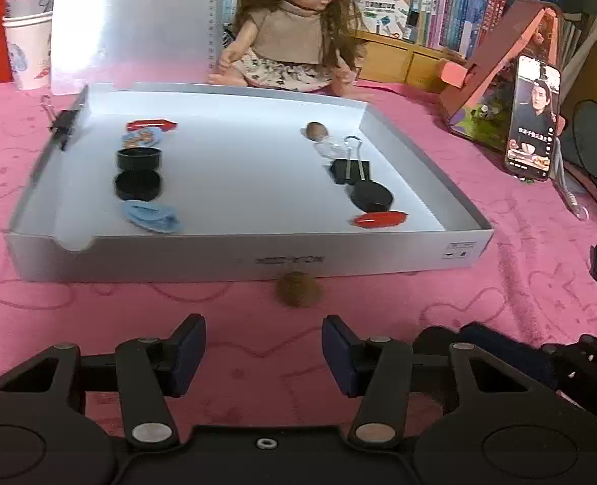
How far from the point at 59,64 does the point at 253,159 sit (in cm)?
28.7

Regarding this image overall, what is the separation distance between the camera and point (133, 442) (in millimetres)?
55

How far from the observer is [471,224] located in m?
0.272

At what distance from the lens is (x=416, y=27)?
0.588 meters

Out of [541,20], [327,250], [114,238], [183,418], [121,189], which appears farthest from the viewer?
[541,20]

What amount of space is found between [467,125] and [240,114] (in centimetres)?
34.4

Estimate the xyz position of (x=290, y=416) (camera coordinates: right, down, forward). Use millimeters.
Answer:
(-2, 77, 156)

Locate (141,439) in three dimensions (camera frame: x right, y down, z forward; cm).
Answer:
(-2.6, 3.4, 5.5)

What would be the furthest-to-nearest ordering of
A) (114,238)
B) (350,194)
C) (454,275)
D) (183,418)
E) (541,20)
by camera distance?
(541,20), (350,194), (454,275), (114,238), (183,418)

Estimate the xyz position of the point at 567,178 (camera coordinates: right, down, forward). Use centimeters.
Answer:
(47.6, -10.5, 54.1)

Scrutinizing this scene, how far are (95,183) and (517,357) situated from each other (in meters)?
0.281

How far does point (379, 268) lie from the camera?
0.236m

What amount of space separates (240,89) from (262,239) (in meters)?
0.234

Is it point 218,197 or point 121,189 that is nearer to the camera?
point 121,189

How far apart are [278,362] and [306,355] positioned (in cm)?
1.5

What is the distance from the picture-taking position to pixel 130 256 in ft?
0.572

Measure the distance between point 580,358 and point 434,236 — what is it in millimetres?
119

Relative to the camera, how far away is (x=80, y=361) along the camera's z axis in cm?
8.1

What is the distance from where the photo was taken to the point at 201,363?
16.6 centimetres

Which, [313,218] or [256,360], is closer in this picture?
[256,360]

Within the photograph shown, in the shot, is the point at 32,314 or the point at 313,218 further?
the point at 313,218

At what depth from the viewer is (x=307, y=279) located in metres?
0.208

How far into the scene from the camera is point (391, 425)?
64 mm
